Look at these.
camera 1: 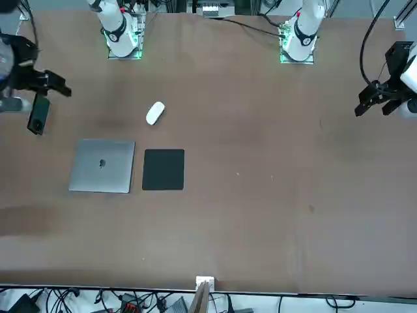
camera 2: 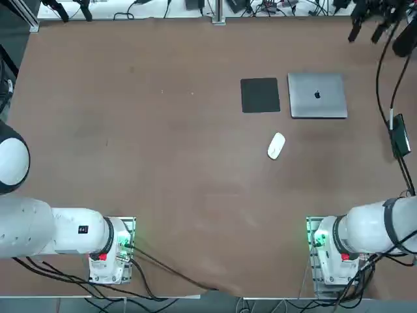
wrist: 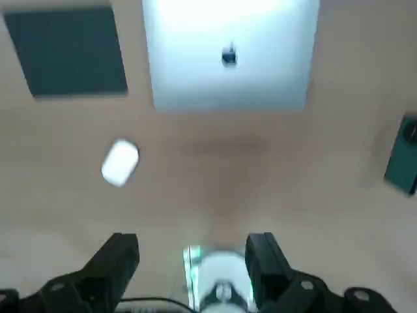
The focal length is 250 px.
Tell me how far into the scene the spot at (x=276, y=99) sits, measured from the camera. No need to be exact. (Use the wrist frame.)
505 mm.
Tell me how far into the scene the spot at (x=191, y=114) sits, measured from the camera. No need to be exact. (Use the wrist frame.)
529 mm.
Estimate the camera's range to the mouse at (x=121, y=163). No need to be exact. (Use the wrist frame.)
555 mm.
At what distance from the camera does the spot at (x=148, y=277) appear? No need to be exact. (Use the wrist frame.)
751 mm.
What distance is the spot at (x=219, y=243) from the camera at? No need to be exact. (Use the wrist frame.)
682 mm.
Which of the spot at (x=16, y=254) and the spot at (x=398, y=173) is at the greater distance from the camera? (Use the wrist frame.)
The spot at (x=16, y=254).
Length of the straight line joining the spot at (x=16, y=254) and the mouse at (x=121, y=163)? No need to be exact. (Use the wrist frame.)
493 mm.
